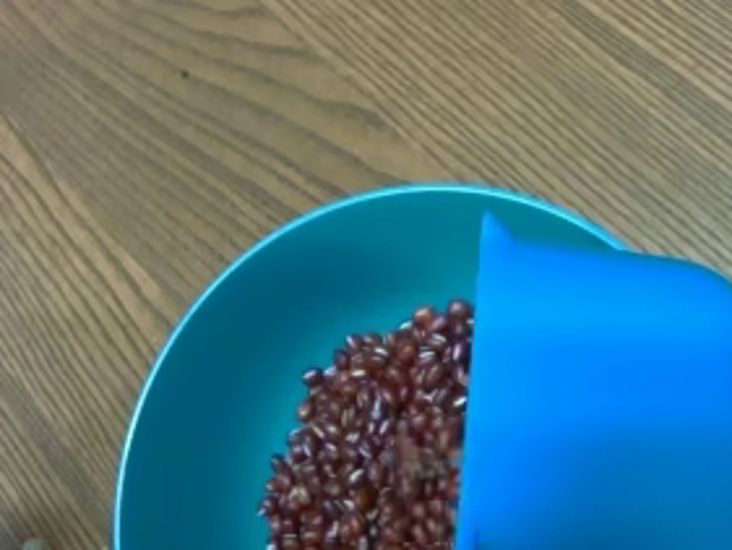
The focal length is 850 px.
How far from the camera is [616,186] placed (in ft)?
1.057

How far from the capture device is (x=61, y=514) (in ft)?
1.171

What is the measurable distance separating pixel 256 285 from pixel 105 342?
0.148 m

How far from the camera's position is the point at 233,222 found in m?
0.373

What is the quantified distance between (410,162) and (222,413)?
0.460 ft

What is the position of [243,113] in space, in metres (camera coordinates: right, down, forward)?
(-0.052, -0.070, 0.388)

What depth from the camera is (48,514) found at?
35.9cm

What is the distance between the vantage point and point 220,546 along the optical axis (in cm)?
26.0

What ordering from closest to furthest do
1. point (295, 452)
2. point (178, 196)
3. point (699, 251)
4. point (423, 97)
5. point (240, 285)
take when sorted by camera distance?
point (240, 285) → point (295, 452) → point (699, 251) → point (423, 97) → point (178, 196)

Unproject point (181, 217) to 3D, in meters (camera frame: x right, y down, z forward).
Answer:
(-0.079, -0.024, 0.382)

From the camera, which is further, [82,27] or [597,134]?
[82,27]

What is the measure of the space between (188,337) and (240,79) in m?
0.180

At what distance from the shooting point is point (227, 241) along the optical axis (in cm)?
37.0

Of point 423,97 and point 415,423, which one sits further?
point 423,97

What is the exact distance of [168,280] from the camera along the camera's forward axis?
374 millimetres

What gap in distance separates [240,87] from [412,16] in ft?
0.271

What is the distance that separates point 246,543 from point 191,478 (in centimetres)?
2.9

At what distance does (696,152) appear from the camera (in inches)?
12.43

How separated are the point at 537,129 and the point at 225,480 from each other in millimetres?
183

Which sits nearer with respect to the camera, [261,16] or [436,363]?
[436,363]

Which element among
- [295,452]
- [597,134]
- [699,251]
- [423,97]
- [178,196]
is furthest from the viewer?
[178,196]

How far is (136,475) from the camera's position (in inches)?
9.43

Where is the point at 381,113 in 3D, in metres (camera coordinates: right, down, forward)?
(0.008, -0.068, 0.365)
